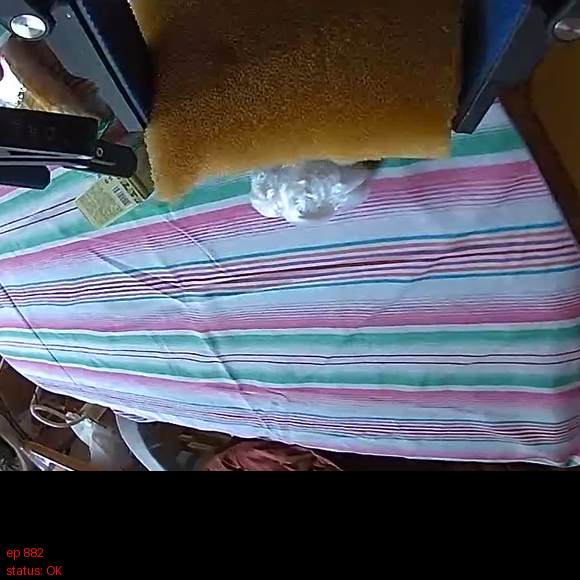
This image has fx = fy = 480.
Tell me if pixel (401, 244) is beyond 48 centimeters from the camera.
No
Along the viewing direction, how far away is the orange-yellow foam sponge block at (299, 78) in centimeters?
Approx. 10.1 centimeters
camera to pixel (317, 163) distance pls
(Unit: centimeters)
Approx. 23.6 centimeters
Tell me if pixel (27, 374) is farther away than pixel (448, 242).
Yes
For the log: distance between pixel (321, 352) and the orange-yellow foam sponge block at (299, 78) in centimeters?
Approx. 29.4 centimeters
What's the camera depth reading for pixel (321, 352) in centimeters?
Approx. 36.7 centimeters
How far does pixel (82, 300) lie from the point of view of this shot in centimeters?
Approx. 47.5 centimeters
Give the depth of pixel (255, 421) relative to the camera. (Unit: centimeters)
Approx. 47.6 centimeters
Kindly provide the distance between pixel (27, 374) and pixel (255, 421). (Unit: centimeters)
Approx. 48.0 centimeters
